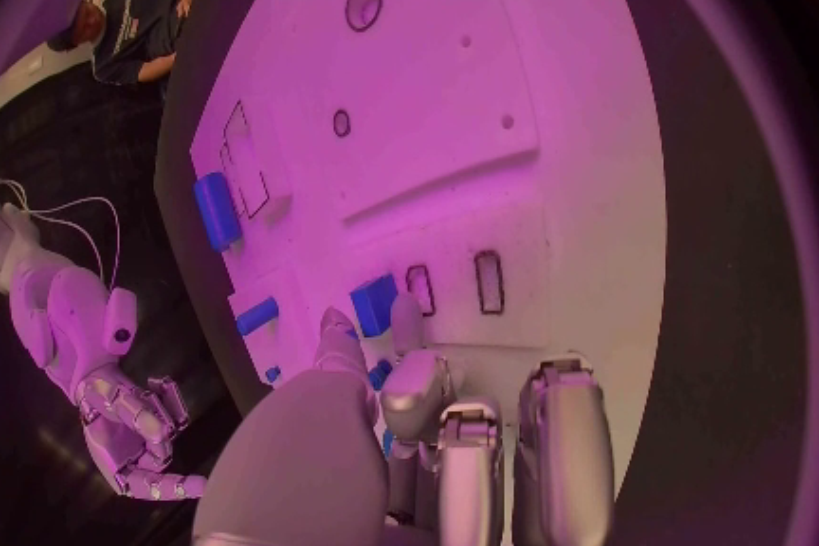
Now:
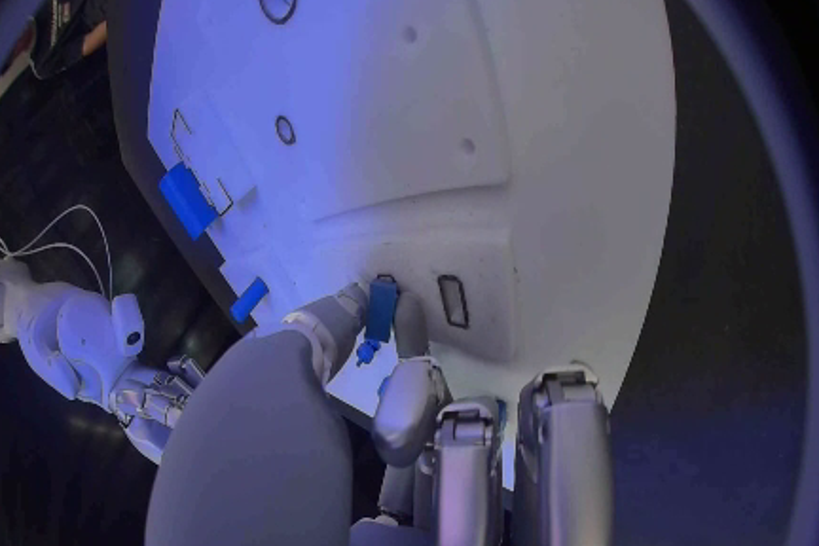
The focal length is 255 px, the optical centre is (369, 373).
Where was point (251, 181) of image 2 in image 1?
[289, 187]
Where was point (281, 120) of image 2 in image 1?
[340, 114]
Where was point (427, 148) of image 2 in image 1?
[473, 125]
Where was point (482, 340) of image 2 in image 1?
[516, 327]
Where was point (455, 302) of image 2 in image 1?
[491, 283]
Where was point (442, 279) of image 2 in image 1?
[479, 257]
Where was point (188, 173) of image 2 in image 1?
[223, 181]
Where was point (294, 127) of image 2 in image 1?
[352, 119]
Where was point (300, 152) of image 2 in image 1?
[352, 143]
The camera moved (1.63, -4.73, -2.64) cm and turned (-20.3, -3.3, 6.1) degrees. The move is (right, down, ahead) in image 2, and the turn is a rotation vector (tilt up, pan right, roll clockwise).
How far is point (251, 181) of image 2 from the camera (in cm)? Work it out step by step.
Match in image 1: (289, 187)
Lens distortion: too large to triangulate
Estimated depth ≈ 14.5 cm
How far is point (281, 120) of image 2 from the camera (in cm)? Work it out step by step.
Match in image 1: (340, 114)
Lens distortion: too large to triangulate
Estimated depth ≈ 9.2 cm
